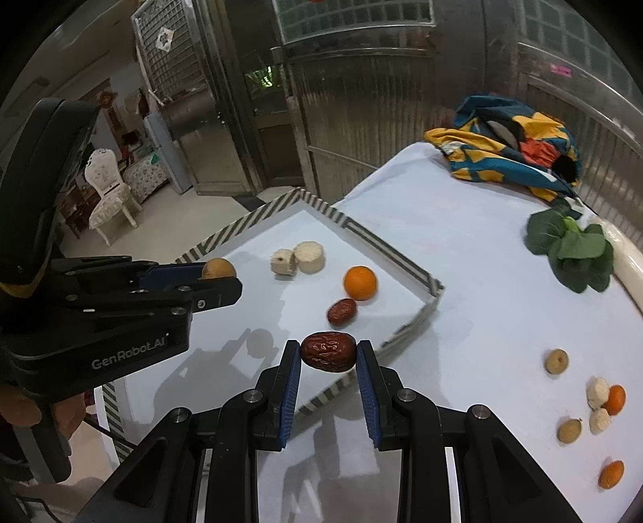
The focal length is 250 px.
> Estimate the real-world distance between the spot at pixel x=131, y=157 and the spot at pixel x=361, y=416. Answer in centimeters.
499 centimeters
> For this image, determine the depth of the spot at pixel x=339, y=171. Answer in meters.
0.97 meters
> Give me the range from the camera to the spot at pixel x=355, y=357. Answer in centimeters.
11 centimeters
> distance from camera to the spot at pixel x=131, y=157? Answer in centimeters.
294 centimeters
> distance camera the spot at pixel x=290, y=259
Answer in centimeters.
25 centimeters
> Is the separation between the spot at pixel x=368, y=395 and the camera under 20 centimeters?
Yep
